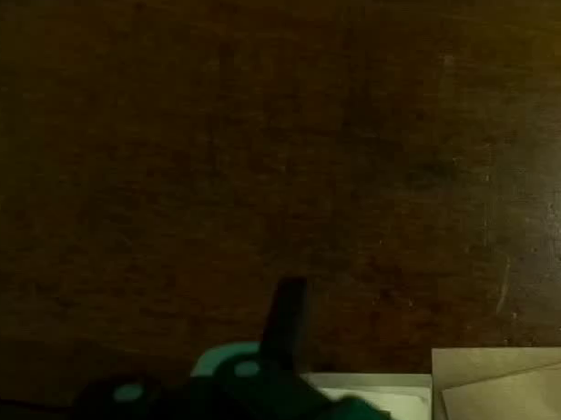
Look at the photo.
Query: From where this photo was taken, how far away is pixel column 531, row 61 in cm?
Result: 39.2 cm.
Query: From where this photo was taken, how far away is pixel column 149, row 204 in cm?
Result: 42.3 cm.
Query: From where this photo was taken, how far away is pixel column 437, row 165 in cm?
Result: 39.5 cm.
Query: From where this photo was taken, how far away is pixel column 428, row 157 in cm?
Result: 39.6 cm.
Query: From where this photo was taken, how far away is pixel column 188, row 67 in cm?
Result: 42.5 cm.
Query: From where this photo was taken, how far away is pixel column 398, row 338 in cm?
Result: 39.2 cm.
Query: What's the 3D distance pixel column 398, row 338 to pixel column 531, row 61 in cm?
Result: 18.7 cm.
